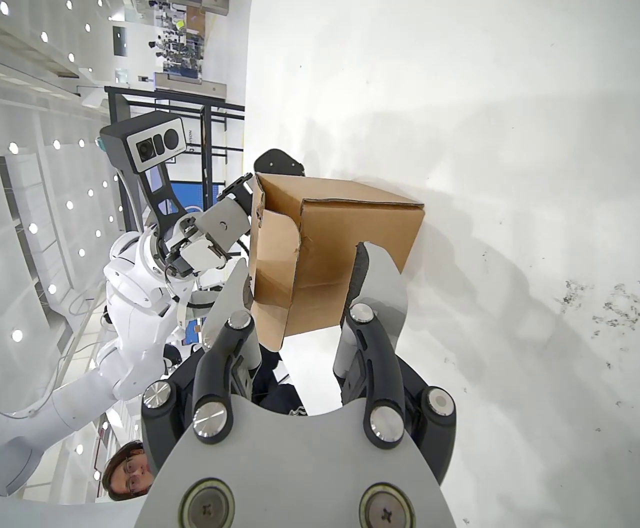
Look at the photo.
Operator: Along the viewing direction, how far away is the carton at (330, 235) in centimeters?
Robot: about 11.9 centimeters
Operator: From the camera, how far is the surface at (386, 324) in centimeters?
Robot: about 9.1 centimeters
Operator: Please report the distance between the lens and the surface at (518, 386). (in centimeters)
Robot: about 10.1 centimeters
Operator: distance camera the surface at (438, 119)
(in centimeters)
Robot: about 12.6 centimeters
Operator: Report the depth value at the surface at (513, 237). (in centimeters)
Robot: about 10.0 centimeters
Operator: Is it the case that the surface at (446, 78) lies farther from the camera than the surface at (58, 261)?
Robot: no
